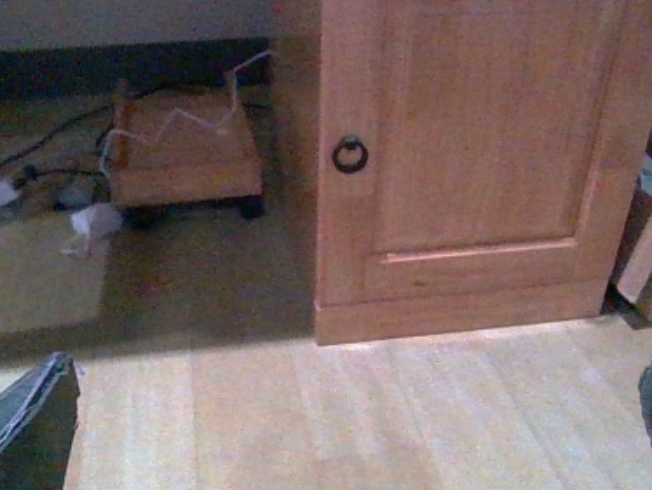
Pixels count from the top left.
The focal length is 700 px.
Operator: I want to know how far the point at (95, 292) is from the camera. Measure in centimeters. Leave out the unit.
Robot: 105.1
Operator: I want to know how far the point at (483, 147) is from the camera. Measure in centimeters. Leave out the unit.
Robot: 81.9
Operator: I want to know how far the point at (424, 384) is from the camera. Measure in centimeters. Leave out the unit.
Robot: 89.0
Operator: I want to know how far the point at (333, 145) is from the camera. Measure in centimeters. Leave out the unit.
Robot: 78.3
Operator: I want to know how far the point at (89, 290) is from the camera. Measure in centimeters. Leave out the unit.
Robot: 105.5
Operator: I want to know how far the point at (35, 206) is from the camera. Measure in centimeters. Leave out the unit.
Robot: 126.2
Operator: What's the camera's distance to the point at (147, 241), in centimeters? Leave out the unit.
Robot: 116.8
Operator: Estimate, in the real 3D scene, the distance from the point at (483, 147) to the point at (89, 290). Measure in centimeters. Leave out the unit.
Robot: 62.5
